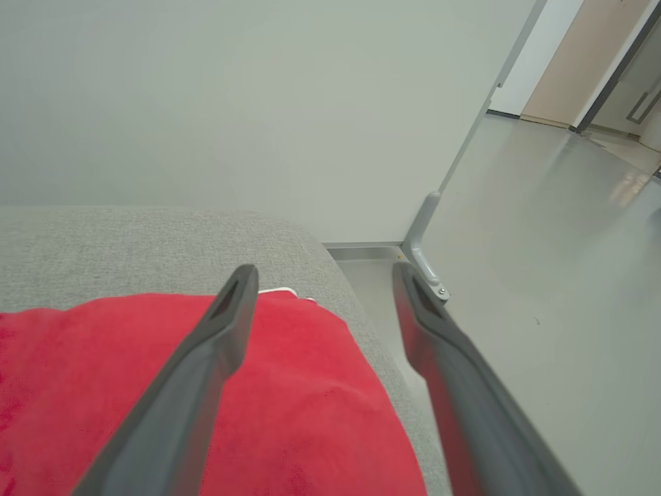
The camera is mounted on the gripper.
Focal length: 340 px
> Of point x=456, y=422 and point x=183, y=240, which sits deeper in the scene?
point x=183, y=240
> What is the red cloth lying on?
It is lying on a grey speckled surface.
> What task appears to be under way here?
Possibly handling a red cloth
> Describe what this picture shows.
Two dark gripper fingers reach over a red cloth on a grey speckled surface, with a pale panel behind it and a shiny grey floor to the right.
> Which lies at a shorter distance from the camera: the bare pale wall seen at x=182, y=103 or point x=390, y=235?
the bare pale wall seen at x=182, y=103
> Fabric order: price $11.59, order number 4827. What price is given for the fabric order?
The price given is $11.59.
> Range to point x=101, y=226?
11.5 inches
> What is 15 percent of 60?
9
